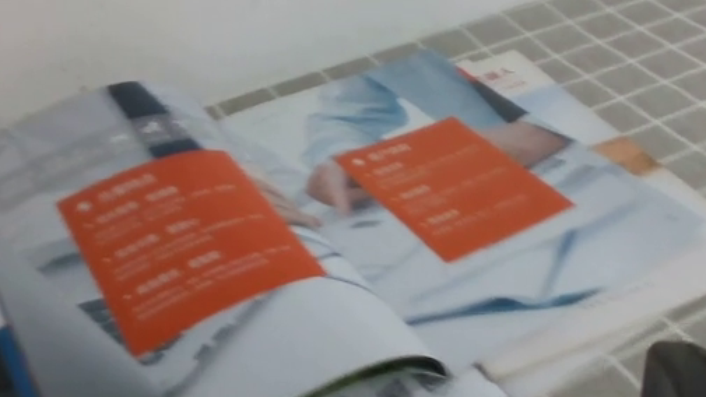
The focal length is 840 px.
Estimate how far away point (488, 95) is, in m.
0.64
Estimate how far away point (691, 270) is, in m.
0.50
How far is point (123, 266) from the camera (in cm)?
44.0
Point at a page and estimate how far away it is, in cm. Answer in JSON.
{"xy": [186, 249], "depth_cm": 44.6}
